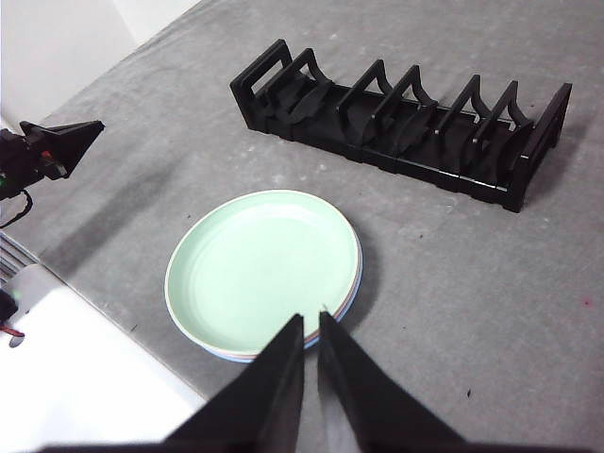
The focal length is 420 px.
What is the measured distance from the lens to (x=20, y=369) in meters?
0.473

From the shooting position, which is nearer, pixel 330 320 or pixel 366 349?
pixel 330 320

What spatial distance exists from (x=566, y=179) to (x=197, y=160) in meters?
0.476

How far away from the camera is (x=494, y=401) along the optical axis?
1.120 ft

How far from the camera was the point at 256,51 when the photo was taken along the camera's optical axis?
2.607 feet

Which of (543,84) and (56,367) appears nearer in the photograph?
(56,367)

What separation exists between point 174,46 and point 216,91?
23.7 cm

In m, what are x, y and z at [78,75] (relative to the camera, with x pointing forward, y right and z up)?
(1.499, -0.809, 0.527)

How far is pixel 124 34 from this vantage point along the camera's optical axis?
1575mm

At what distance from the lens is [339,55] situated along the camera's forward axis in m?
0.717

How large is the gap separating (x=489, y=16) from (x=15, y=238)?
2.611 ft

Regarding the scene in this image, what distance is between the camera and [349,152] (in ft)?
1.788

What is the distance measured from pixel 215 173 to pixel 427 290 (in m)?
0.342

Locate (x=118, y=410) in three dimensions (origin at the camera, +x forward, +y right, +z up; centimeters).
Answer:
(41.6, -18.6, -18.0)

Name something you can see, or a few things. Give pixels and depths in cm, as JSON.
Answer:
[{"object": "pink plate", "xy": [357, 279], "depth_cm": 41.2}]

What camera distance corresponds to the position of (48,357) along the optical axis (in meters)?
0.475

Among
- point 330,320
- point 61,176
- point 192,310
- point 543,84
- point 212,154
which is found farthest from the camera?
point 212,154

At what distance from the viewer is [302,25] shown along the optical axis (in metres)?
0.812
